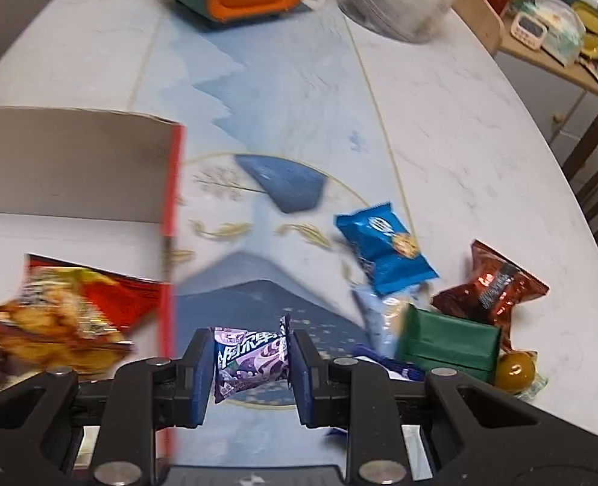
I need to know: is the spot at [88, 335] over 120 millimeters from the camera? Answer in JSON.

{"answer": true}

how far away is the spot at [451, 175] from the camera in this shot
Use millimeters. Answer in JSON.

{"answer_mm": 502}

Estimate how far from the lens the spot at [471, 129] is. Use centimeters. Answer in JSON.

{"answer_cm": 58.0}

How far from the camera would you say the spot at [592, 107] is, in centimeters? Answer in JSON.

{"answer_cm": 88.9}

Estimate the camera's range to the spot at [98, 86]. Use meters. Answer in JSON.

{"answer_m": 0.438}

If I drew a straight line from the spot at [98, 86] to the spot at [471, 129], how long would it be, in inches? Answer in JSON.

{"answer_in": 18.9}

